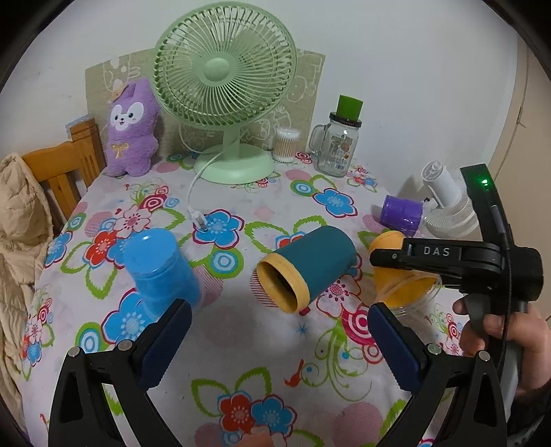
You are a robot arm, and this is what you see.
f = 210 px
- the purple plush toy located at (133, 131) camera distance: 317 millimetres
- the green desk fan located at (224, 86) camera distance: 225 millimetres
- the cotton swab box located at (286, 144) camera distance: 451 millimetres
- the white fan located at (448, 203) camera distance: 551 millimetres
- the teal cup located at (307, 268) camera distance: 200 millimetres
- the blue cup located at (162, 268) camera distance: 151 millimetres
